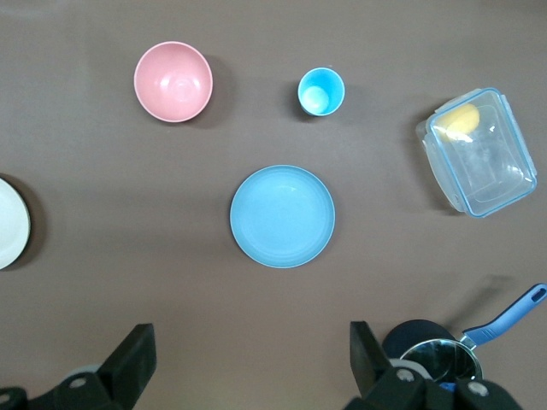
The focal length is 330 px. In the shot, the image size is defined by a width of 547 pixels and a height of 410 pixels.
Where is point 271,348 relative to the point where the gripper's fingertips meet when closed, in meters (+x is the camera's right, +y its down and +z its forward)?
(0.002, 0.238, 0.529)

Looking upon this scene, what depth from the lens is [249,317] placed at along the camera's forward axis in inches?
26.91

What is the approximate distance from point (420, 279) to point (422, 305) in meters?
0.06

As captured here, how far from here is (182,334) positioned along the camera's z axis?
0.69 metres

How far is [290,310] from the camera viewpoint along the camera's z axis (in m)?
0.68

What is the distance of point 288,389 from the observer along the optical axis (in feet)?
2.32

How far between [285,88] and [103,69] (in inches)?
13.54

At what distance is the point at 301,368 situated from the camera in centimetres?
70.0

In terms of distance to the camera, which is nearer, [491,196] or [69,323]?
[491,196]

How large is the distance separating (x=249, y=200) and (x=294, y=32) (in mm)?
323

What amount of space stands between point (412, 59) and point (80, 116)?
0.64m

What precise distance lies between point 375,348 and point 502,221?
2.236 ft

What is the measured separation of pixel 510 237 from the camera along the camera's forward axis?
663 mm

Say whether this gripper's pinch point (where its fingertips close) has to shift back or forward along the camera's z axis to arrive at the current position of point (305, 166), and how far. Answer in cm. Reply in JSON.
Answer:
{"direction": "forward", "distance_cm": 48.0}

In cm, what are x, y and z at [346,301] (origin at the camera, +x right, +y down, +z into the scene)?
(14.6, 19.7, 68.1)

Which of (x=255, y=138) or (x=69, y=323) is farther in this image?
(x=69, y=323)

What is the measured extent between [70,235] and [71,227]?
16mm

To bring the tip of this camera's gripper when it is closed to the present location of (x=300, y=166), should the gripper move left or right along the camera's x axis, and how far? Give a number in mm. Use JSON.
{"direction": "right", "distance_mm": 59}

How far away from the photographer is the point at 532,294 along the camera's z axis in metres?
0.59

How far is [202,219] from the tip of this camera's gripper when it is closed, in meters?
0.51

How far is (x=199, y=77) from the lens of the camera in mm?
601

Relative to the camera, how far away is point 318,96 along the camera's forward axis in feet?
2.02

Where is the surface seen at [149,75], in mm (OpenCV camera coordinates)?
(-226, -235, 591)

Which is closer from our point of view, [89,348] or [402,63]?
[402,63]

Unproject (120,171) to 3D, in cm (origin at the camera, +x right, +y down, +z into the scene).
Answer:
(-30.2, -6.8, 64.2)
